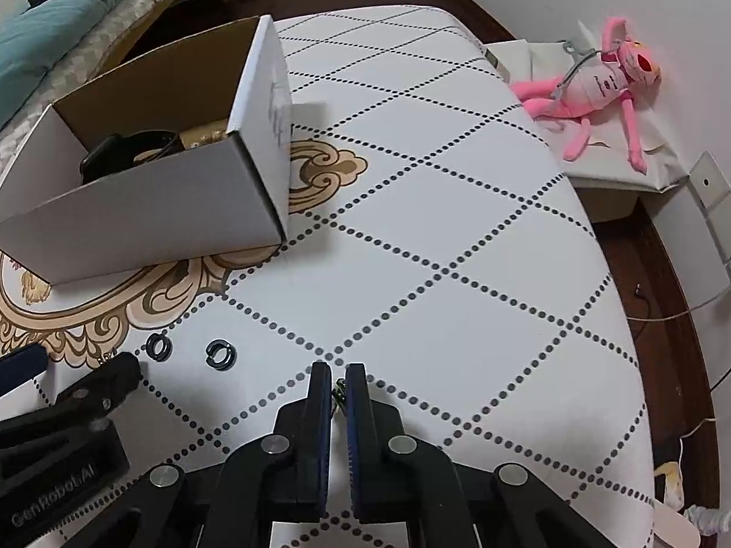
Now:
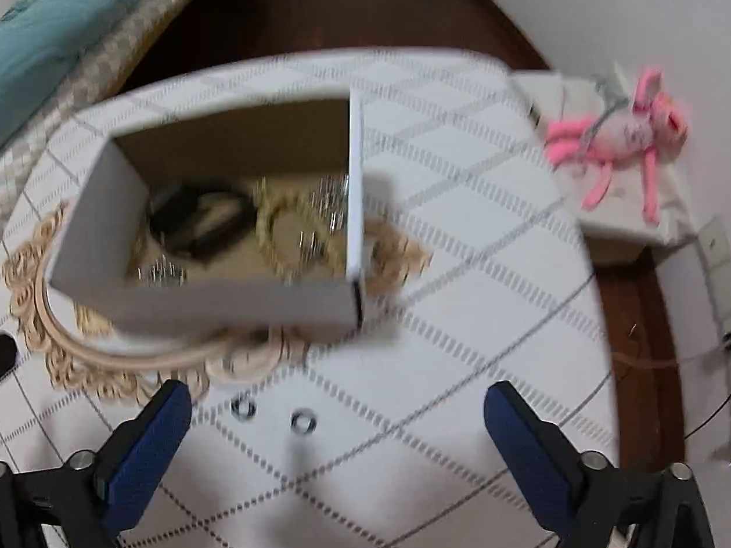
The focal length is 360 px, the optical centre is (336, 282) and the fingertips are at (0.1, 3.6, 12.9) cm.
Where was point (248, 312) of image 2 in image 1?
[156, 230]
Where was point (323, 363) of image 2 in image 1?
[244, 285]
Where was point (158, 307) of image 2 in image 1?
[74, 243]
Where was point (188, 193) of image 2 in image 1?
[117, 144]
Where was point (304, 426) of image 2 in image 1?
[221, 359]
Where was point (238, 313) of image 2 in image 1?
[147, 233]
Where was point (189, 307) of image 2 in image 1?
[102, 237]
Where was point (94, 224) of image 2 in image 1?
[28, 184]
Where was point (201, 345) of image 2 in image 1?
[125, 289]
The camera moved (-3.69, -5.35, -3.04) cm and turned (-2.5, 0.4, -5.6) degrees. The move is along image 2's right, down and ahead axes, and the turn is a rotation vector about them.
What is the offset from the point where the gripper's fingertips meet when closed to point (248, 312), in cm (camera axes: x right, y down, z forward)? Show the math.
In image 1: (156, 230)
Lens distortion: large, but it has little effect on this depth
Corrected for the turn = (156, 230) rotated by (2.5, -0.4, 5.6) degrees = (158, 196)
Parallax in y = 196 - 312 = -116 px
Pixels from centre = 196 - 282 = -86 px
Depth = (focal length × move down - pixels from centre × move ahead) / parallax = (360 × (-5.35) - (-86) × (-3.04)) / (-116) = (-1926 - 261.44) / (-116) = -2187.44 / (-116) = 18.9 cm
Right of the camera = (x - centre x) × depth / focal length = (248 - 336) × 18.9 / 360 = -4.6 cm
Down from the camera = (y - centre y) × depth / focal length = (312 - 282) × 18.9 / 360 = 1.6 cm
From the fingertips = (right, down, depth) - fingertips = (-4.6, 1.6, 18.9) - (0.1, 3.6, 12.9) = (-4.7, -2.0, 6.0) cm
Would the fingertips close on that exact spot? no
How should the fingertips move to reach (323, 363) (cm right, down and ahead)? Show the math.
In image 1: (244, 285)
Lens distortion: small
Corrected for the turn = (244, 285) rotated by (2.5, -0.4, 5.6) degrees = (242, 260)
Parallax in y = 260 - 363 = -103 px
Pixels from centre = 260 - 282 = -22 px
Depth = (focal length × move down - pixels from centre × move ahead) / parallax = (360 × (-5.35) - (-22) × (-3.04)) / (-103) = (-1926 - 66.88) / (-103) = -1992.88 / (-103) = 19.3 cm
Right of the camera = (x - centre x) × depth / focal length = (323 - 336) × 19.3 / 360 = -0.7 cm
Down from the camera = (y - centre y) × depth / focal length = (363 - 282) × 19.3 / 360 = 4.3 cm
From the fingertips = (right, down, depth) - fingertips = (-0.7, 4.3, 19.3) - (0.1, 3.6, 12.9) = (-0.8, 0.7, 6.4) cm
Would the fingertips close on that exact spot? no
